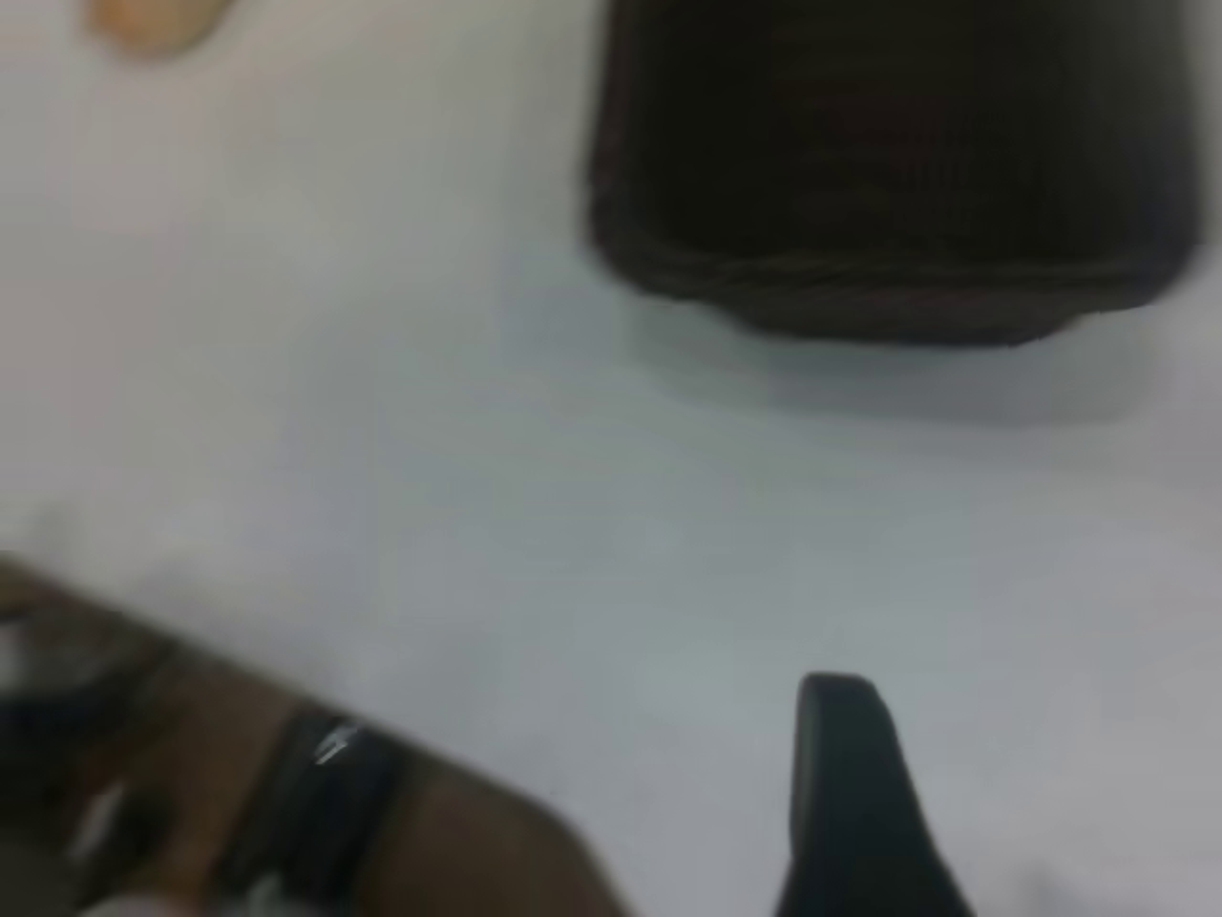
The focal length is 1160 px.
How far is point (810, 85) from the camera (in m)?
0.483
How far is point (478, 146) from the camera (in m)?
0.527
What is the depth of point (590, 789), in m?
0.420
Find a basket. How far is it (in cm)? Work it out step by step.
Location: (879, 287)
Edges: (587, 173), (1200, 173)
Apparent span = 1200 - 587 = 613 px
Actual span ≈ 18.7 cm
Distance from the camera = focal length · actual span / apparent span = 1160 · 18.7 / 613 = 35.4 cm
